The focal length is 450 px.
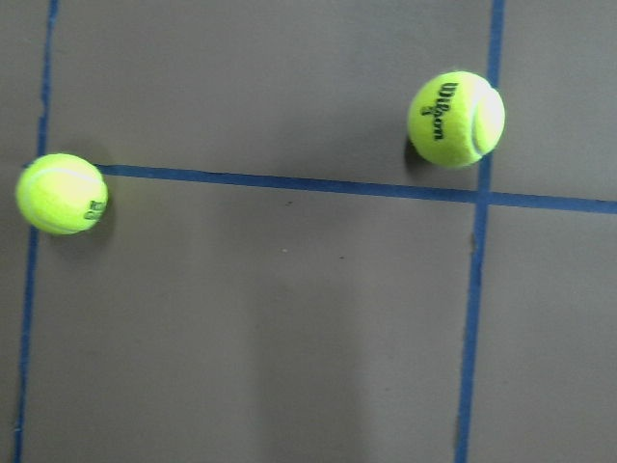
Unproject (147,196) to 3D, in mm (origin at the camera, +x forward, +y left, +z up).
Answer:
(406, 147, 31)

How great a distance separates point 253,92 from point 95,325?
258 mm

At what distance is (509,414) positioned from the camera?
358mm

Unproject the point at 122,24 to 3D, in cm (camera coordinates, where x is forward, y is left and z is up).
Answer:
(41.0, 17.2, 18.9)

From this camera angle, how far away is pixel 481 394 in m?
0.361

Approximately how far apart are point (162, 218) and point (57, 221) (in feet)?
0.273

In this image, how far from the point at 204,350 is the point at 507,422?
26.0 cm

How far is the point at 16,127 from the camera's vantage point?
427 mm

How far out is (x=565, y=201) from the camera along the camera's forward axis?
35.2cm

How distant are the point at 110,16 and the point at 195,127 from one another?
0.135 metres

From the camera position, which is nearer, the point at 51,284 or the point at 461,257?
the point at 461,257

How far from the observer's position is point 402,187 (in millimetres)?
371

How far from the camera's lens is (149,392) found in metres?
0.405

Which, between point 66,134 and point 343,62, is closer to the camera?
point 343,62

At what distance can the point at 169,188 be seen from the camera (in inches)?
15.85

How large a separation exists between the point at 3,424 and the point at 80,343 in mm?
117

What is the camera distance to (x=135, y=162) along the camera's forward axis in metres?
0.408

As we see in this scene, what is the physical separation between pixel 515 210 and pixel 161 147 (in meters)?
0.308

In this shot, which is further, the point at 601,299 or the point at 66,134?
the point at 66,134

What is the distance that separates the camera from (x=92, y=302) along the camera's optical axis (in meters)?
0.414

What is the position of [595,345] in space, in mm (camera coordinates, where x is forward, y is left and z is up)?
(348, -224, -91)
